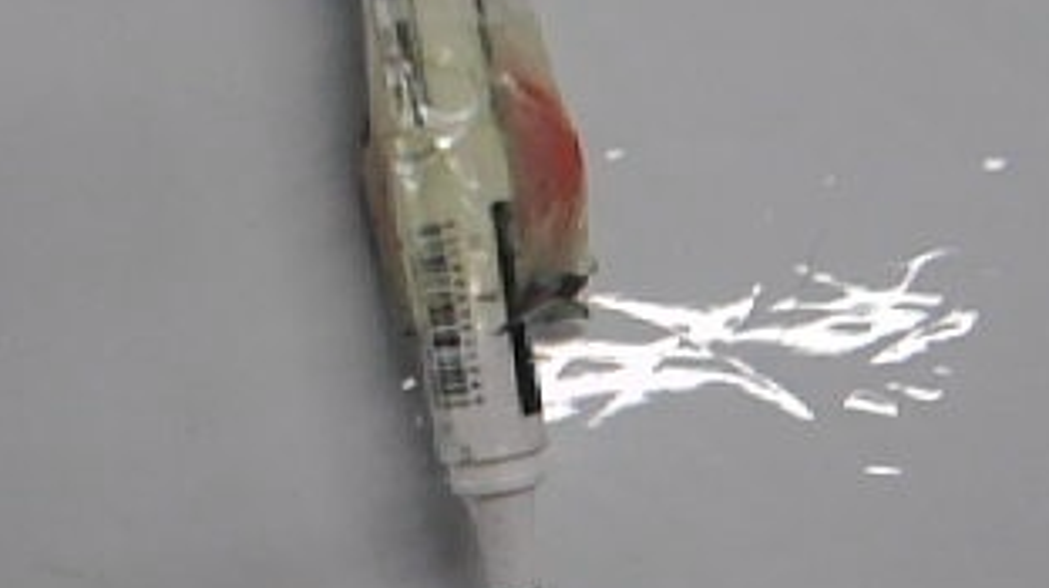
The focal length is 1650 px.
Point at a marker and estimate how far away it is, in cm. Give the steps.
Pixel: (442, 169)
Endpoints: (368, 162), (505, 145)
Size in pixels = √((505 − 368)² + (162 − 145)²) = 138 px
Real size ≈ 1.8 cm
Depth = focal length × real size / size in pixels = 1650 × 1.8 / 138 = 21.5 cm
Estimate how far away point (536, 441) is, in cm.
21.3
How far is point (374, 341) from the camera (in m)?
0.23
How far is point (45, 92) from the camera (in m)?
0.22
